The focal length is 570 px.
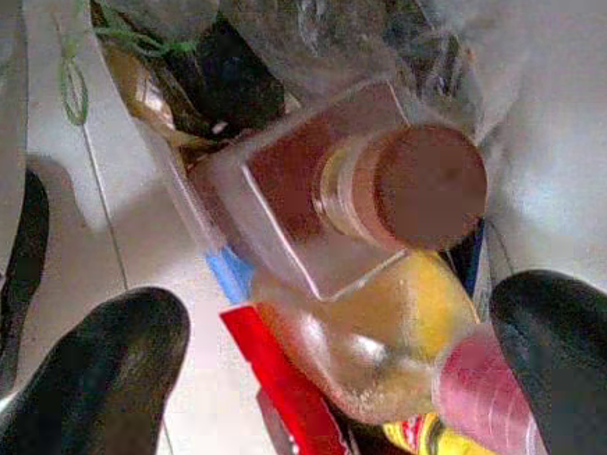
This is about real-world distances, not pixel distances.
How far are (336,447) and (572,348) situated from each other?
181 mm

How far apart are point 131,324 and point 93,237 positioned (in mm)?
514

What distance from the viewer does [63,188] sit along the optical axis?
1.787ft

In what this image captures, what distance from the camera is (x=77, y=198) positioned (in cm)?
55.0

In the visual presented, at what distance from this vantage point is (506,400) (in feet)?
0.411

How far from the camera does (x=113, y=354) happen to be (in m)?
0.073

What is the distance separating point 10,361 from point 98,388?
1.783 ft

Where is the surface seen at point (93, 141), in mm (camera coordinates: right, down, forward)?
(-205, -84, 549)

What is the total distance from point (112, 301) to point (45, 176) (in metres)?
0.508

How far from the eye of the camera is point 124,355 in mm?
75

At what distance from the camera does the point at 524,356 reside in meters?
0.095

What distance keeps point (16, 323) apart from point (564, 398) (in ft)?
1.809

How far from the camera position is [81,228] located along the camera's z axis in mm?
555

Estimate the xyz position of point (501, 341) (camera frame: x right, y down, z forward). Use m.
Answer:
(0.036, 0.021, 0.102)

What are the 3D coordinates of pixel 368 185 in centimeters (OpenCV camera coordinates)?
(1.3, -0.8, 11.1)

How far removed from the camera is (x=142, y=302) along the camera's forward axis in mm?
88

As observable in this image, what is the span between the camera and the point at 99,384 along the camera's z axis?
68 millimetres
